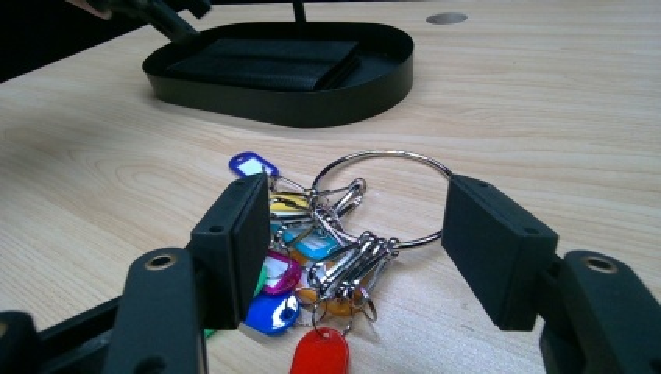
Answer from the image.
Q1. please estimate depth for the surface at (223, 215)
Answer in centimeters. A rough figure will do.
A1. 8

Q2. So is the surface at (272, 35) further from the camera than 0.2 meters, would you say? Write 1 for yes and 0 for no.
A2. 1

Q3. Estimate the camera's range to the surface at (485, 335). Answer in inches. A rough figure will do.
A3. 5

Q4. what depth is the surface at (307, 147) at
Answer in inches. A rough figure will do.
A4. 10

